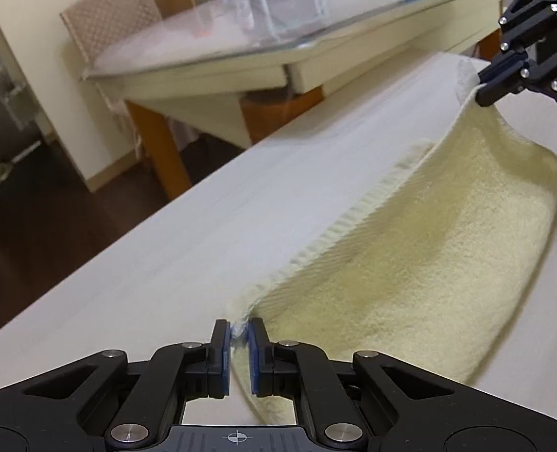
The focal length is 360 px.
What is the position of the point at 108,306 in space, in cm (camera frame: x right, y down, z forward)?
(-14.0, 6.7, 27.5)

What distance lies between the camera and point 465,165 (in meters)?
0.230

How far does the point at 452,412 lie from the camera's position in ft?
0.209

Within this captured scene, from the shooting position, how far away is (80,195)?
5.827ft

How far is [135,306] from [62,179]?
7.052ft

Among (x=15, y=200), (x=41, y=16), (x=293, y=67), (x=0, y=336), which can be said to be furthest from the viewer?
(x=15, y=200)

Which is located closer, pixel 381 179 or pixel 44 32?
pixel 381 179

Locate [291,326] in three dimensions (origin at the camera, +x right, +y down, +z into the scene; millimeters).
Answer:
(7, 50, 179)

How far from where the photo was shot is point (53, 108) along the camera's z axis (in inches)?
56.64

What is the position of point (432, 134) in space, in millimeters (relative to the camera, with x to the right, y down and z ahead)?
(163, -96, 350)

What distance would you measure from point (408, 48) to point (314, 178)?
15.11 inches

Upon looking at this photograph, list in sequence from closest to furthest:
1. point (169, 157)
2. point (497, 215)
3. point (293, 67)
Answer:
point (497, 215) → point (293, 67) → point (169, 157)

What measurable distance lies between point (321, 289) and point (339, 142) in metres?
0.224

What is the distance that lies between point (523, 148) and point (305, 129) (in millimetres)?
244

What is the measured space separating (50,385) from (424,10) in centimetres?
68.0

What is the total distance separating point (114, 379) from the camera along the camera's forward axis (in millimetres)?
79

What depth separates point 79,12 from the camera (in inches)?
47.47

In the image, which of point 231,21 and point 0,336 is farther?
point 231,21

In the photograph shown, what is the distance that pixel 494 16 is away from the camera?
76.5cm

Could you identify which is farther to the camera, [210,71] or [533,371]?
[210,71]

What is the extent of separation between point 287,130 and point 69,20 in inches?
55.50

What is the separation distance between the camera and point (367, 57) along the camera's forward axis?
0.466 m

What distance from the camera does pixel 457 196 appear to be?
225 mm
